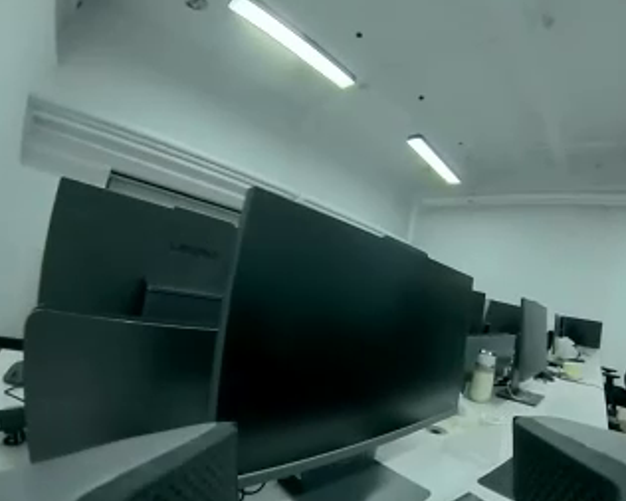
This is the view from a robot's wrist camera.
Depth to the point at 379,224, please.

It's about 15.6 feet away.

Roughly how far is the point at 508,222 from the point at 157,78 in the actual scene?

That's roughly 16.0 feet.

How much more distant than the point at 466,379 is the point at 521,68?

By about 3.8 feet.

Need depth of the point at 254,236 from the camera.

Depth: 1.0 feet.

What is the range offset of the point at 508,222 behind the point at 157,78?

The point at 508,222 sits 3.7 feet further back.

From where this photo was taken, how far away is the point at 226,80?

The depth is 10.5 feet.

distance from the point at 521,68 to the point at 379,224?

~10.0 feet

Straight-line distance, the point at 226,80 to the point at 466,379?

Looks like 11.9 feet.

